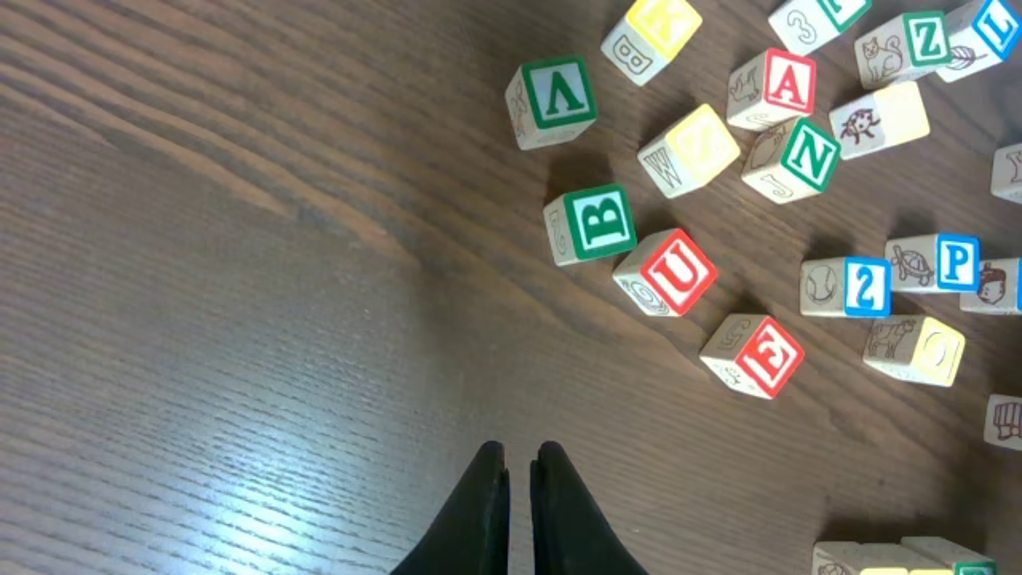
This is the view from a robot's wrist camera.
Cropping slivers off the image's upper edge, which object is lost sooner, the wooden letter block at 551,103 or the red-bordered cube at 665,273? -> The wooden letter block
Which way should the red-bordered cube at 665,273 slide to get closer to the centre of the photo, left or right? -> Left
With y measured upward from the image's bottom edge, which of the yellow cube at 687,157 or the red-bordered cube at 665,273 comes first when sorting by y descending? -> The yellow cube
